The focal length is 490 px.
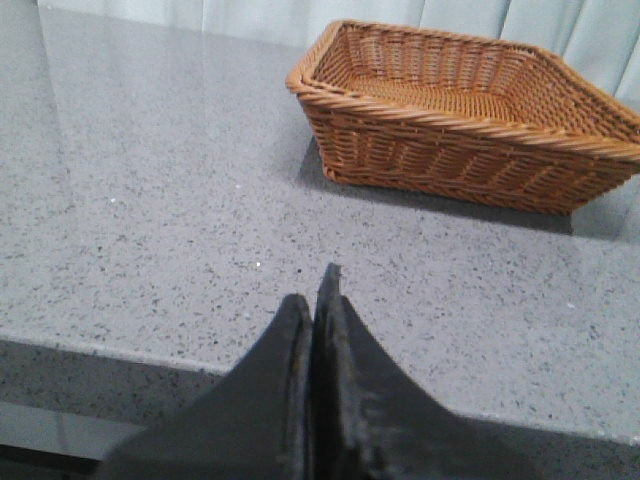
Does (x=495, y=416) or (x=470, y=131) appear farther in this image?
(x=470, y=131)

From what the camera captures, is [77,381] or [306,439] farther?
[77,381]

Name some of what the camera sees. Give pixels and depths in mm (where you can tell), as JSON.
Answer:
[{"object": "grey speckled stone table", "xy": [150, 230], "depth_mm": 260}, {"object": "brown wicker basket", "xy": [460, 109]}]

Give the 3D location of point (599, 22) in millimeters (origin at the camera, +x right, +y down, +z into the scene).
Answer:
(386, -270, 684)

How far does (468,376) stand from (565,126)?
291mm

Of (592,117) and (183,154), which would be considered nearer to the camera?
(183,154)

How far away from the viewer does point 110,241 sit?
0.247m

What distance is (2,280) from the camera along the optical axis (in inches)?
8.37

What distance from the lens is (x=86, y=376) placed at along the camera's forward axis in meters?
0.189

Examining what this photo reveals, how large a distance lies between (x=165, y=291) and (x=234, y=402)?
0.166m

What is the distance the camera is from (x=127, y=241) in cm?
24.9

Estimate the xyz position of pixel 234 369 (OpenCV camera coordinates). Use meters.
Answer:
(-0.013, 0.023, 0.076)

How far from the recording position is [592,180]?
0.302m

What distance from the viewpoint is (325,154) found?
33.0 centimetres

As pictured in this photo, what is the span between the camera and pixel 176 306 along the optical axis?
0.212m

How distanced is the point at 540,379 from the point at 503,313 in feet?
0.134

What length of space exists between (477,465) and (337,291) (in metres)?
0.059

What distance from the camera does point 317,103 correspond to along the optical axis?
0.285 metres
